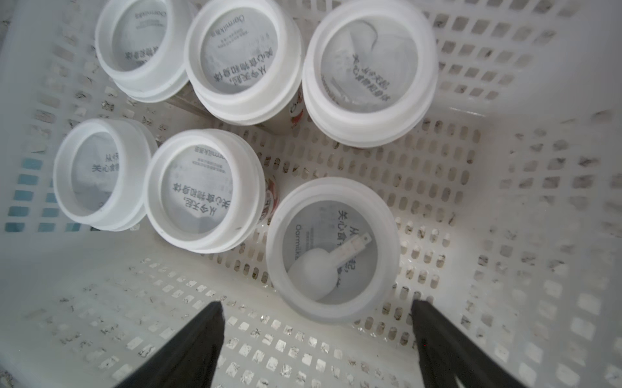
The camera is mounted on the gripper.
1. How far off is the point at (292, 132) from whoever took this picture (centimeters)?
19.8 cm.
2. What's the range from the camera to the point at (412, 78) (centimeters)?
10.4 cm.
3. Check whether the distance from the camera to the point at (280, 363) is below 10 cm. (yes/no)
No.
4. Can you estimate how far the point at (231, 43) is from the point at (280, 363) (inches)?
7.5 in.
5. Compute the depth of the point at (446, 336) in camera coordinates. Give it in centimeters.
7.6 cm.
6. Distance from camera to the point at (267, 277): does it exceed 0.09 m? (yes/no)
Yes.
